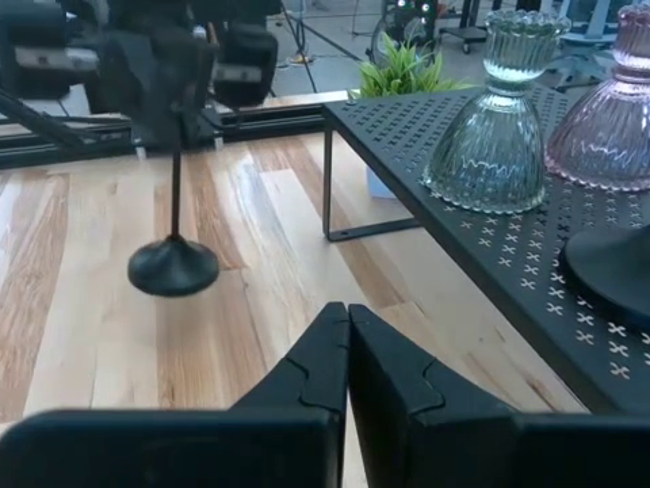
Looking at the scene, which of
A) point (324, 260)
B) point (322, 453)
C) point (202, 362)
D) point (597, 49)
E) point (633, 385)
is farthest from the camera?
point (597, 49)

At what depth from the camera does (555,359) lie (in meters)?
0.169

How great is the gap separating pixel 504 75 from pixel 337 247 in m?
0.243

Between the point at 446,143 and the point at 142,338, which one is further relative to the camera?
the point at 142,338

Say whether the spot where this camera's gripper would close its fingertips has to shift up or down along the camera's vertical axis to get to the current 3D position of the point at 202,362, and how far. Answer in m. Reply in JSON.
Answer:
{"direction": "down", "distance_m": 0.068}

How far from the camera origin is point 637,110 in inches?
10.08

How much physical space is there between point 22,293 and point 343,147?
425mm

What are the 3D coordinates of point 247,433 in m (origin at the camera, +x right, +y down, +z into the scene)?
(-0.006, 0.015, 0.035)

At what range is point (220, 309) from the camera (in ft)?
1.195

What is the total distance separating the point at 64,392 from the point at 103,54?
0.228 metres

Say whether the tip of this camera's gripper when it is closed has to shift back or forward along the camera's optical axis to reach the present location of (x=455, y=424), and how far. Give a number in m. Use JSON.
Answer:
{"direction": "back", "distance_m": 0.063}

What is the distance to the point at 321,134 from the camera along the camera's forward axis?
0.663m

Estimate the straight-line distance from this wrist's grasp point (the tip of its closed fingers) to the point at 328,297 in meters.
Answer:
0.273

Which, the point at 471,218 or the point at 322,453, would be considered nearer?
the point at 322,453

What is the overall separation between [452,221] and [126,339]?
257mm

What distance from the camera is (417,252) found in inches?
17.16

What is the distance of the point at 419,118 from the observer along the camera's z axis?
0.352 metres

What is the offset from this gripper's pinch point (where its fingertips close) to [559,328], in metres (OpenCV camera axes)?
(0.085, 0.013, 0.064)

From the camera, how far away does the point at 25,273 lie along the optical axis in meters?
0.391

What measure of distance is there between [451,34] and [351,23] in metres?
1.050

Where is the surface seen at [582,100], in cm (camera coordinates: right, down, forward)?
(15.9, -8.8, 27.9)

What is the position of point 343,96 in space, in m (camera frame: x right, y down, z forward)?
(0.032, -0.261, 0.790)

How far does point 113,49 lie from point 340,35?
4.559 meters

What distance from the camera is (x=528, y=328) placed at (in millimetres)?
180

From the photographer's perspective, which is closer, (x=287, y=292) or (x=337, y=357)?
(x=337, y=357)

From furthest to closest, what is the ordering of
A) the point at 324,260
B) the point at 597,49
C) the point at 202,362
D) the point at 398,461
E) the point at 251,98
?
the point at 597,49, the point at 324,260, the point at 251,98, the point at 202,362, the point at 398,461

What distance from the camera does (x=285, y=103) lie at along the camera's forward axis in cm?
75.2
